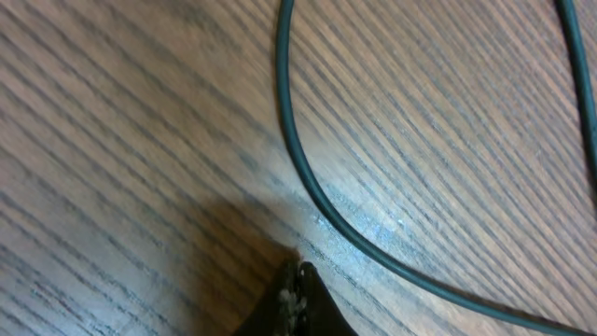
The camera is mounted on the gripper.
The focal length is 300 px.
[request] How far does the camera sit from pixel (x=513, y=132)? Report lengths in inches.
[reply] ~4.4 in
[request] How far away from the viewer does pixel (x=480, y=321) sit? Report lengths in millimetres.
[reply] ~112 mm
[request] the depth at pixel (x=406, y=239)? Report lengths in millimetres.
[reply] ~105 mm
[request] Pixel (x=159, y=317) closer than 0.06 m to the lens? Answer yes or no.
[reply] No
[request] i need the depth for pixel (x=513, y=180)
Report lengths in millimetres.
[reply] ~113 mm
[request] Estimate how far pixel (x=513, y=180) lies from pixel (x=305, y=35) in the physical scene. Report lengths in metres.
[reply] ~0.093 m
